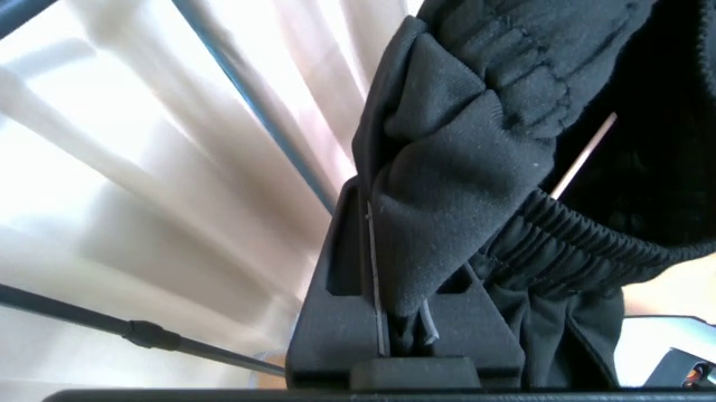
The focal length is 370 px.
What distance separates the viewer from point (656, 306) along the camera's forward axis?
1.028 m

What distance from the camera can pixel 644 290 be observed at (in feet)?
3.455

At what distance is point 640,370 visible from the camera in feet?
2.647

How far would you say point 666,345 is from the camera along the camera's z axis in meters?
0.816

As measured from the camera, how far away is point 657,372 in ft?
2.619

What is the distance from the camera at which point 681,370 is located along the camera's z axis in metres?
0.792
